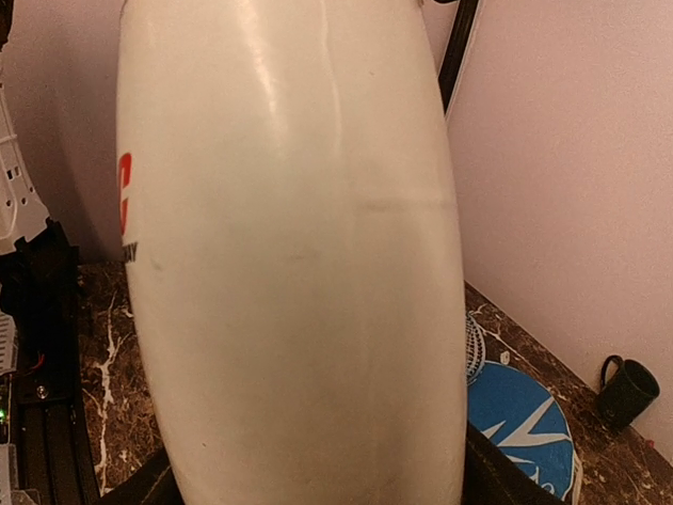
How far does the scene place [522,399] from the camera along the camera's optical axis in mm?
442

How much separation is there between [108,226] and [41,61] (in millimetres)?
289

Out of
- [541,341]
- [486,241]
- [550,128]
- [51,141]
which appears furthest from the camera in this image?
[486,241]

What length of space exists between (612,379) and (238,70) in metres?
0.672

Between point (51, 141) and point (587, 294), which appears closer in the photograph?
point (51, 141)

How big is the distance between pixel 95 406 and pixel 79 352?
3.24 inches

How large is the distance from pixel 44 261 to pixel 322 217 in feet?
1.187

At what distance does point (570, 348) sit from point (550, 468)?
0.308 meters

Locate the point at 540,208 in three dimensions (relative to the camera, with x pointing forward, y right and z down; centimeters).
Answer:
(62.3, 39.0, -8.3)

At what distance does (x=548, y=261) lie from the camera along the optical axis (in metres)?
0.615

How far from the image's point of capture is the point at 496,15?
2.058 feet

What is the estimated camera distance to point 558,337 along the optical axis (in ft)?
1.968

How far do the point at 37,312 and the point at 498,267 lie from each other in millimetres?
768

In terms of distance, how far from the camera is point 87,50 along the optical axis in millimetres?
366

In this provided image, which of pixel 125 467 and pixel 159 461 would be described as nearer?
pixel 159 461

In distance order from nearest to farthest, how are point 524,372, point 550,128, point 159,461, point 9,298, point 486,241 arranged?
point 159,461, point 9,298, point 524,372, point 550,128, point 486,241

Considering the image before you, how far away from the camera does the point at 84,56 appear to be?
367mm

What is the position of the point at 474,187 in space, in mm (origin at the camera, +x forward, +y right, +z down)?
(741, 296, -140)

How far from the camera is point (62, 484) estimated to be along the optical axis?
0.708 ft

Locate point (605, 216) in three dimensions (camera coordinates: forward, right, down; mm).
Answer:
(518, 469, -63)

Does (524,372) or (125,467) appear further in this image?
(524,372)

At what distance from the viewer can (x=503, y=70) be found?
0.643 metres

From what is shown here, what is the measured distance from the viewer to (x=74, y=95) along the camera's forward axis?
1.274ft
